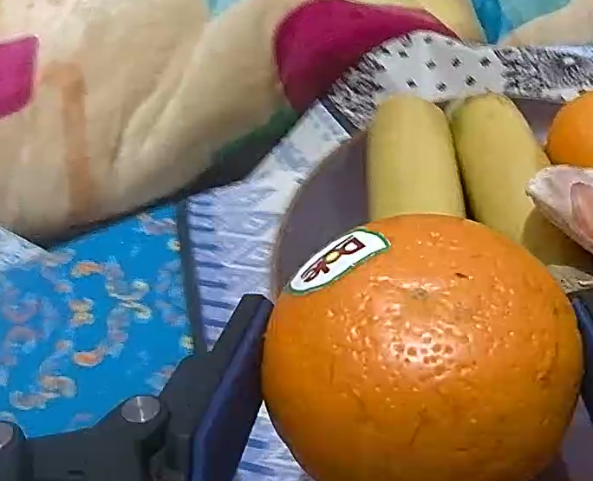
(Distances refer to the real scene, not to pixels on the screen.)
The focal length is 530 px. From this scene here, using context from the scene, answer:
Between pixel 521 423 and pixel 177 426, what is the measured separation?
0.184ft

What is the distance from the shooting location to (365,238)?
105mm

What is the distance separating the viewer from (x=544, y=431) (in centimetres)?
8.2

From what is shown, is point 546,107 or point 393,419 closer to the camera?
point 393,419

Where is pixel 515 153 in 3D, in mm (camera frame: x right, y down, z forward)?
(84, -33, 191)

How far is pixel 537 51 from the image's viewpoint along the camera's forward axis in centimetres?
31.3

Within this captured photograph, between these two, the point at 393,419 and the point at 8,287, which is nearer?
the point at 393,419

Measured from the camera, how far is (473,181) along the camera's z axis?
198 mm

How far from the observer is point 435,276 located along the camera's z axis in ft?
0.30

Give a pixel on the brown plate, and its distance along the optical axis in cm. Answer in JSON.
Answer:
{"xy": [318, 198], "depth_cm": 22.4}

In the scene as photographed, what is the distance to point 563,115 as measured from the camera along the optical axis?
0.640ft

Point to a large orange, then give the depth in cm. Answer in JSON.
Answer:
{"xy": [422, 371], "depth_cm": 8.2}

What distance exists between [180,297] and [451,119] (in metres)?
0.14

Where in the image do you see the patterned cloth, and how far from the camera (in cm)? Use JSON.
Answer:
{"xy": [15, 345], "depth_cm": 21.7}

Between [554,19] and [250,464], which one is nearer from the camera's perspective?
[250,464]

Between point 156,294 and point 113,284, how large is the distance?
0.076 feet

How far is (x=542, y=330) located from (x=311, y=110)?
1.054 feet

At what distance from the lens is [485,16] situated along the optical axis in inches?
17.39

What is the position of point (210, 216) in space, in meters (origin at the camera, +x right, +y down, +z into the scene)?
(-0.041, -0.011, 0.251)

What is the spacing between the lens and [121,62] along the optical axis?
41.2 cm
